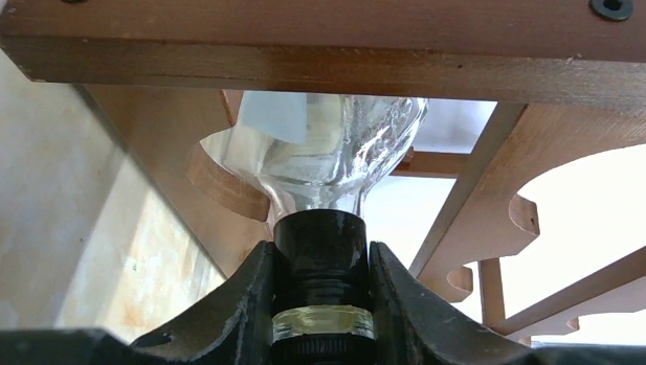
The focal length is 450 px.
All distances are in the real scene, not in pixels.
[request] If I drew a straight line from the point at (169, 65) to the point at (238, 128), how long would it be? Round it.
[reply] 4 centimeters.
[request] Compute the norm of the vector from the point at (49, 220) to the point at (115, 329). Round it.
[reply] 5 centimeters.
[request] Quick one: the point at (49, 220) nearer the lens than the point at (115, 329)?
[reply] Yes.
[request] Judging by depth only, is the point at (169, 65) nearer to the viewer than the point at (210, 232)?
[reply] Yes.
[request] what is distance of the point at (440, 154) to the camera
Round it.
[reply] 54 centimeters.
